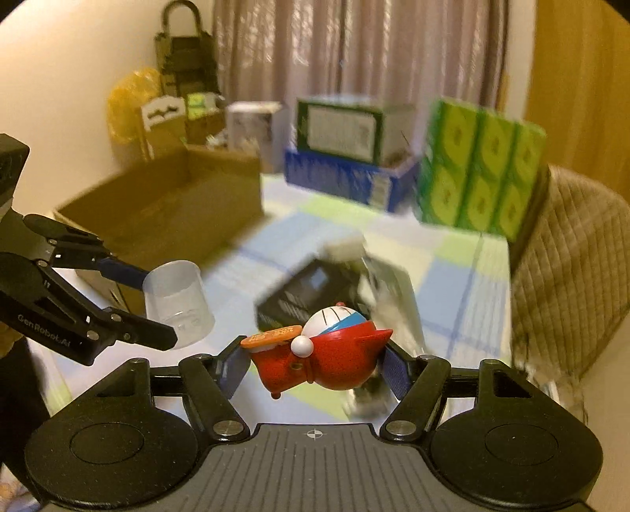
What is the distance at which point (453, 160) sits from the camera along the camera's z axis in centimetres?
49.3

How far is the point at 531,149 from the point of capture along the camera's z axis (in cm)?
43.3

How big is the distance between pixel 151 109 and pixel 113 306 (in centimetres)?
147.2

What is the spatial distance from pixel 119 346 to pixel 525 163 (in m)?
0.76

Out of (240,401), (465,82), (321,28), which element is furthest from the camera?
(321,28)

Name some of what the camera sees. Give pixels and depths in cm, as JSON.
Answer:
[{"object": "open cardboard box", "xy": [165, 205], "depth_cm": 34.2}]

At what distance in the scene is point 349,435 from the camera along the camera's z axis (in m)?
0.06

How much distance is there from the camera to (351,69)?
1.31 meters

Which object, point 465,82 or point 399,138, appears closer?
point 399,138

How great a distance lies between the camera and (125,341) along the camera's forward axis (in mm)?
142

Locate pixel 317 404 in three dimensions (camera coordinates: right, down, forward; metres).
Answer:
(0.003, 0.134, 0.279)

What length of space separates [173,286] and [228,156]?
40.8 cm

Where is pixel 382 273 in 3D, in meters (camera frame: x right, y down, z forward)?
(0.088, 0.001, 0.377)

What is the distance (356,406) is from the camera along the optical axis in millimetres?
261

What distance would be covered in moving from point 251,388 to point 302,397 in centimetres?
5.5

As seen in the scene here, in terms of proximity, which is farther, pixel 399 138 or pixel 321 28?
pixel 321 28

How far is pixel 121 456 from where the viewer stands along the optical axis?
1.58 inches

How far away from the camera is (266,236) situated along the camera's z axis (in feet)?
1.73
